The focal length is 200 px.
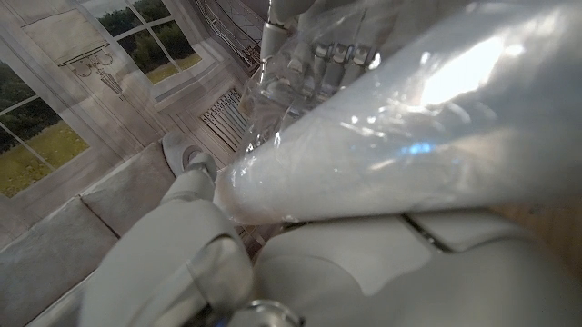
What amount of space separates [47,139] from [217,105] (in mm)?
364

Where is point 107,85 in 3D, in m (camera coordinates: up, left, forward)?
(0.181, 0.427, 0.482)

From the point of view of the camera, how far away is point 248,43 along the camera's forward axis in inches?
27.15

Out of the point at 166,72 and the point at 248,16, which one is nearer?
the point at 166,72

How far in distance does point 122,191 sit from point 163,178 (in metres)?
0.086

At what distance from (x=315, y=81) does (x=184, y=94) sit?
19.15 inches

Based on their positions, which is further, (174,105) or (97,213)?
(174,105)

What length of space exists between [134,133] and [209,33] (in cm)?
38.1

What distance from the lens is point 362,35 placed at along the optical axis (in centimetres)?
19.2

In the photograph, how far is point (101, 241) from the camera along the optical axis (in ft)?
1.431

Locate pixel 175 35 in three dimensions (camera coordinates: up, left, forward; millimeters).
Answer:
(354, 322, 586)

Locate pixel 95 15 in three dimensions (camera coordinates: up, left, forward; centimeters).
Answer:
(34.4, 47.1, 49.6)

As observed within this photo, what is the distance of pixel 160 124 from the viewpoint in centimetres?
52.7

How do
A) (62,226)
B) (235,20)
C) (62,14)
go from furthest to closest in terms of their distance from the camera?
1. (235,20)
2. (62,14)
3. (62,226)

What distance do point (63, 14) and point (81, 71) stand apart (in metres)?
0.136

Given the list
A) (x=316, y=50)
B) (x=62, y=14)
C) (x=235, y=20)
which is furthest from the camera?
(x=235, y=20)

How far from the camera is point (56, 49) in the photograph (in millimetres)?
451

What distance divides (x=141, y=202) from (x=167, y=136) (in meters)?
0.163

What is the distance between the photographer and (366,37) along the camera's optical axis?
191 mm

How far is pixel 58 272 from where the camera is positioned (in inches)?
15.63

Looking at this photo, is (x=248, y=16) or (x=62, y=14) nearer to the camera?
(x=62, y=14)

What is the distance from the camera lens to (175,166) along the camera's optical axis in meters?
0.523

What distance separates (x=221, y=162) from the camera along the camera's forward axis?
1.820ft
